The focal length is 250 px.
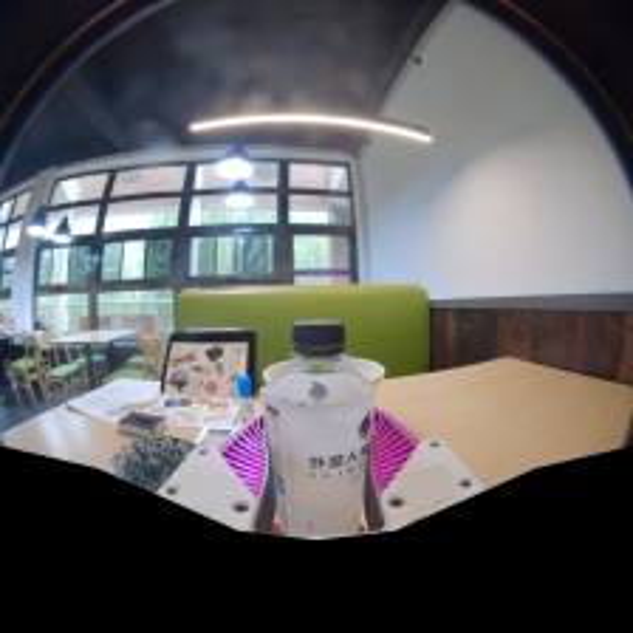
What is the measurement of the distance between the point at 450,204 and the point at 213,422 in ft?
5.944

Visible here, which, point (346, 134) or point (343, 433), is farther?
point (346, 134)

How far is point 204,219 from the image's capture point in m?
2.771

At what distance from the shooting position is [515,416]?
0.934 ft

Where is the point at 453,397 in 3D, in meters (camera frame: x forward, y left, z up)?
(0.418, -0.269, -0.163)

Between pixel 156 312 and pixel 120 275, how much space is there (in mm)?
751

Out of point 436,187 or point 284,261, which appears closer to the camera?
point 436,187

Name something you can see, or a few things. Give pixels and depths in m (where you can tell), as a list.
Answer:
- water bottle [320,425]
- counter [524,397]
- long ceiling light [312,120]: 0.868 m
- small cap [320,337]

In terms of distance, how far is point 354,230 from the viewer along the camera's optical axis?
3355mm

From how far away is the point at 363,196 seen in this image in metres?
3.035

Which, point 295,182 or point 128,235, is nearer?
point 128,235

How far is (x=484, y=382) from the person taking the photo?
1.548ft

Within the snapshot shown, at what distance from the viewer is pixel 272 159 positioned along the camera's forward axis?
293.7 cm

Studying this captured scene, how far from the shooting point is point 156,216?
250.7 centimetres

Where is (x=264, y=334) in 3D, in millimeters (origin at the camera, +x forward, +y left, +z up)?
(1171, 260, -95)

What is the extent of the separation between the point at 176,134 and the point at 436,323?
141.71 inches

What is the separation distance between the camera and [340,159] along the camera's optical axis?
10.511ft

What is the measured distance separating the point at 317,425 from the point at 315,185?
12.042ft
